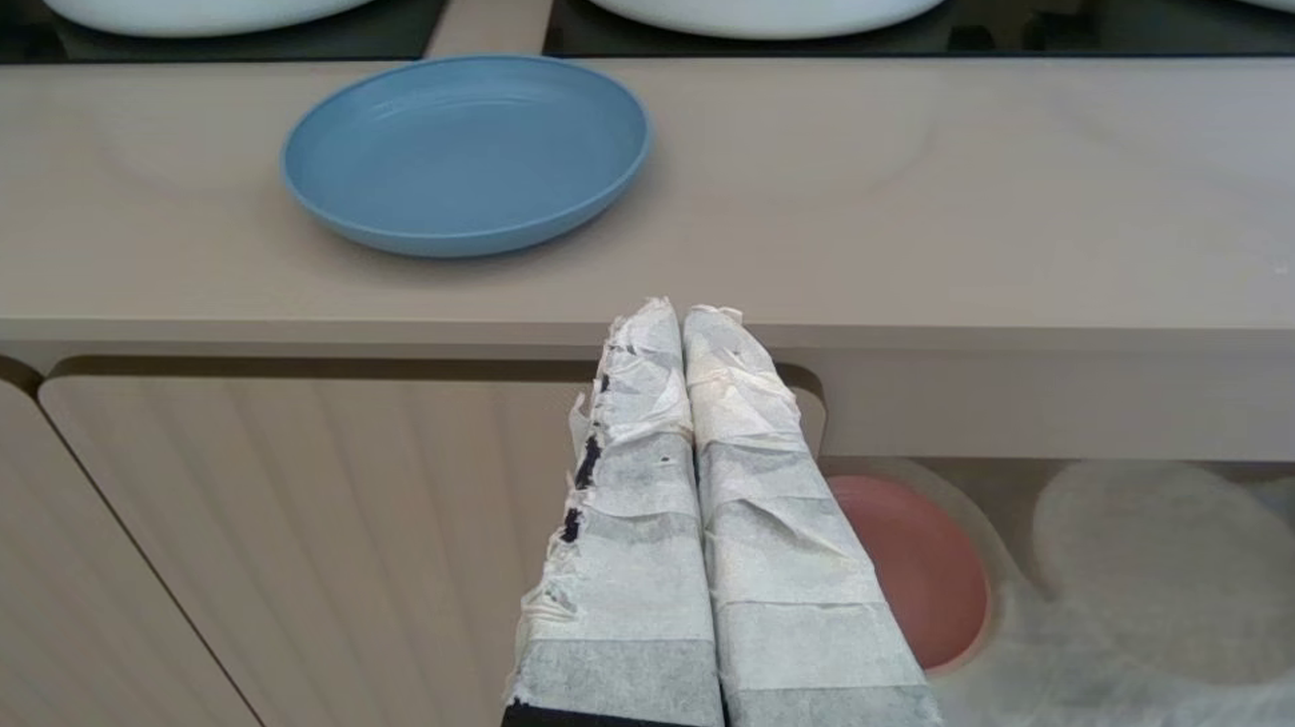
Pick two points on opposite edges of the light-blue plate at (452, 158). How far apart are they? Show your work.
Physical size ≈ 19.8 cm
Edges: (280, 175), (653, 139)
Size in the image = √((653 − 280)² + (175 − 139)²) = 375 px
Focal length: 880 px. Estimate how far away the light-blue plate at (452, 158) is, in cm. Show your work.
Distance = focal length × physical size / size in the image = 880 × 19.8 / 375 = 46.5 cm
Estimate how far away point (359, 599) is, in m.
0.56
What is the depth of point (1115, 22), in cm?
60.9
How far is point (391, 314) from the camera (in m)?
0.41
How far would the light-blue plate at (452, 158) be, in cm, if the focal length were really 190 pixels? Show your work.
Distance = focal length × physical size / size in the image = 190 × 19.8 / 375 = 10.0 cm
